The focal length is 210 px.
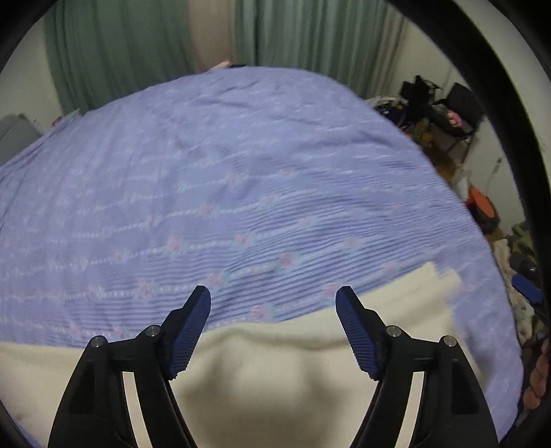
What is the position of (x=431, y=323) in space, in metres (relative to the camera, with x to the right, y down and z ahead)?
(0.221, 0.125, 0.215)

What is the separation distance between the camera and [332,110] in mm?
542

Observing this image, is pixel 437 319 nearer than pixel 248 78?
Yes

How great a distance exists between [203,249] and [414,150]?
61.2cm

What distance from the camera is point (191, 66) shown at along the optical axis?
4.113ft

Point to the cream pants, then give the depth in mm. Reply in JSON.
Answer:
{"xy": [262, 372], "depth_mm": 185}

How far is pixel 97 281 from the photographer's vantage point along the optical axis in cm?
21.6

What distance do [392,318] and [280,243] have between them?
0.176 m

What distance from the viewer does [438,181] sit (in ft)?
1.401

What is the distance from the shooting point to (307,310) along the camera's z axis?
0.227 meters

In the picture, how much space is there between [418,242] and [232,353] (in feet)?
1.062

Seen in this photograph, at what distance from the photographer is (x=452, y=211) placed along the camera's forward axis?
362 millimetres

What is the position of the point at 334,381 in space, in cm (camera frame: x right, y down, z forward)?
(6.6, 15.8, 18.1)

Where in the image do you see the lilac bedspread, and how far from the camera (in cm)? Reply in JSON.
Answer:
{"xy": [207, 193], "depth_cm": 30.9}

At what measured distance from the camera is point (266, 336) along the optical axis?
8.15 inches

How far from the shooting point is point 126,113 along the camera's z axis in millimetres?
502

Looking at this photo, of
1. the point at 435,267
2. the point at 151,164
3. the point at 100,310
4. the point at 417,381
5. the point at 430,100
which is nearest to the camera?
the point at 417,381

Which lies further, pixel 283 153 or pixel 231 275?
pixel 283 153
